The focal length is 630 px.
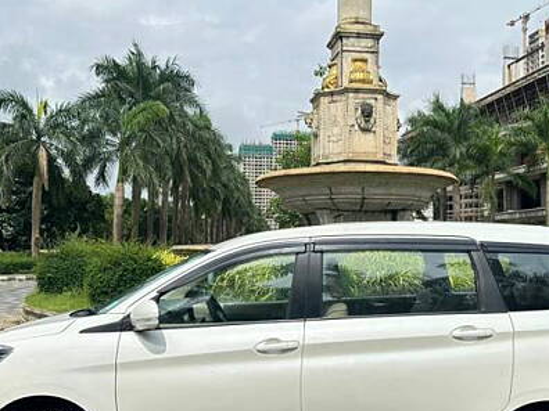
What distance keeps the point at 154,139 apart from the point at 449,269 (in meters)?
25.4

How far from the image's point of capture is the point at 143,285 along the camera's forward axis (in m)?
3.97

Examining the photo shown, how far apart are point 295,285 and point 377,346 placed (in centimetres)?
61

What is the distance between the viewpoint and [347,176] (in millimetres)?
10848

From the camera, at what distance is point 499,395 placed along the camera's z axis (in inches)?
138

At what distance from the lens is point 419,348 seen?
11.7ft

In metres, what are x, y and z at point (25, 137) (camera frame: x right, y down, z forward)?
(-12.80, -3.48, 32.94)

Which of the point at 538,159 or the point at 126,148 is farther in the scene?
the point at 538,159

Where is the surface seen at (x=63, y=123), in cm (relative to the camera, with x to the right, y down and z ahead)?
(-1097, -424, 3320)

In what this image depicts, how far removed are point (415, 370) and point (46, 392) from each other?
7.00 ft

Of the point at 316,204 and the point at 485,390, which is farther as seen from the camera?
the point at 316,204

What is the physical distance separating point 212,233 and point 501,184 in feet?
91.1

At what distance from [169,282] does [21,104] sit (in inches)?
1247

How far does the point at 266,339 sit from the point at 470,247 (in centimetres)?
138

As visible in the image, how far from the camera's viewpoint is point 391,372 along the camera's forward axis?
11.6ft

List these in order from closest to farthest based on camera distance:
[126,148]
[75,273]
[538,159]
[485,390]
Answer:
1. [485,390]
2. [75,273]
3. [126,148]
4. [538,159]

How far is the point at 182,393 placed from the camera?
3615 millimetres

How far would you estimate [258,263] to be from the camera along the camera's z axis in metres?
3.96

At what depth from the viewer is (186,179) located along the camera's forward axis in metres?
33.7

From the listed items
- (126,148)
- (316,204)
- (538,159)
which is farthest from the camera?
(538,159)

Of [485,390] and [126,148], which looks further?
[126,148]

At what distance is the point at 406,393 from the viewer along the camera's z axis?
3.53m

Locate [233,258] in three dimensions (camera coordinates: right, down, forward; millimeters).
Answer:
(-254, 330, 3923)
